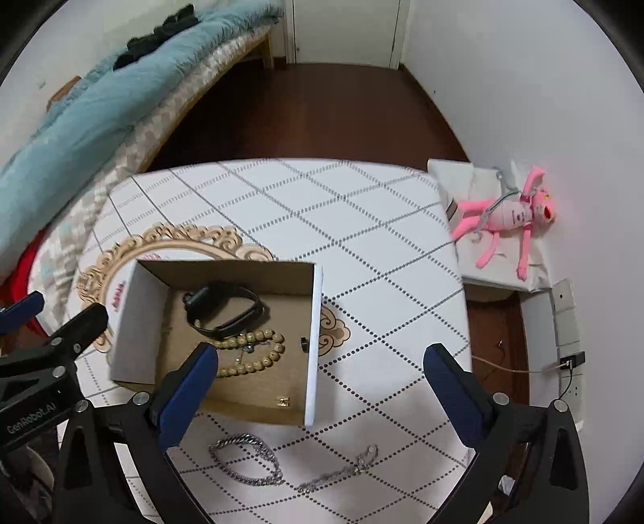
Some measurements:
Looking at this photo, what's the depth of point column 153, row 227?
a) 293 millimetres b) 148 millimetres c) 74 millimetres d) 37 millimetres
a
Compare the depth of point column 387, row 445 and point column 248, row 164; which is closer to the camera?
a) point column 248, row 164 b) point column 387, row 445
b
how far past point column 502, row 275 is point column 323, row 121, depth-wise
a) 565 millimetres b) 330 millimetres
a
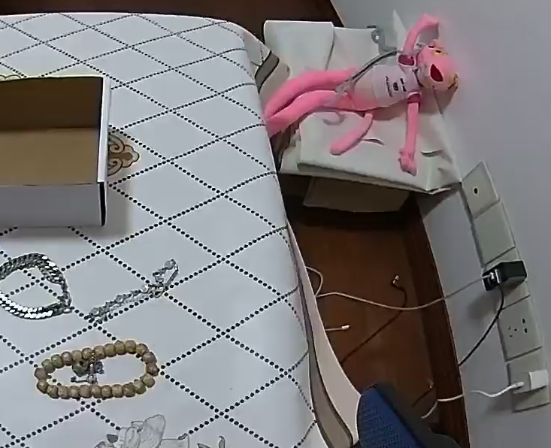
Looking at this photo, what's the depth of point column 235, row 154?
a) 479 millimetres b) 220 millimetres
a
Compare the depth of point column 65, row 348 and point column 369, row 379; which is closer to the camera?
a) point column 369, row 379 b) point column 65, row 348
b
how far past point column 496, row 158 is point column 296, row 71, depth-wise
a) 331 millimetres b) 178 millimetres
b
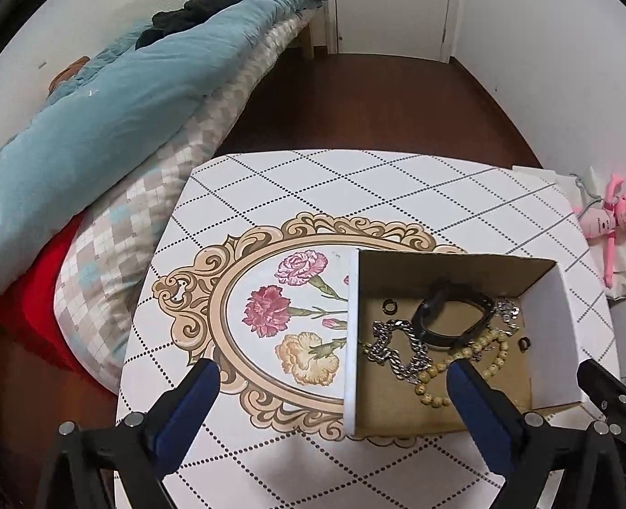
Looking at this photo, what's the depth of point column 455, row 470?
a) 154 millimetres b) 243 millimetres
a
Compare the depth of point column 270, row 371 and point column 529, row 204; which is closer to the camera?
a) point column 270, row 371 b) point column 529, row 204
a
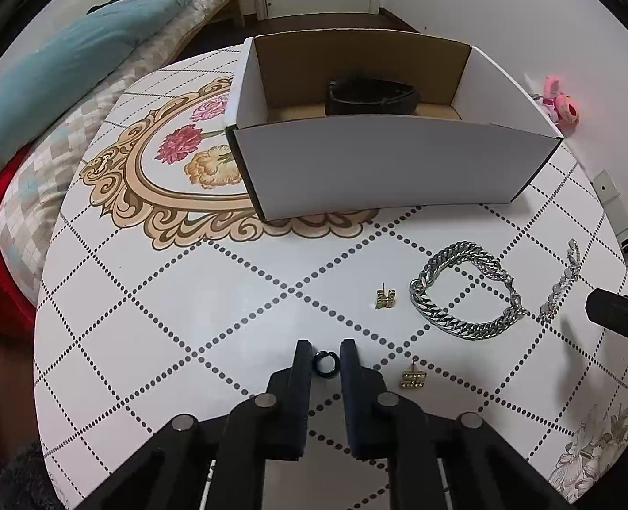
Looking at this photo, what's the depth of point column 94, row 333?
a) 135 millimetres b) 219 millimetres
a
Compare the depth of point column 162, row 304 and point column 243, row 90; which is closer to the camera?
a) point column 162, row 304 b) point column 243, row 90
b
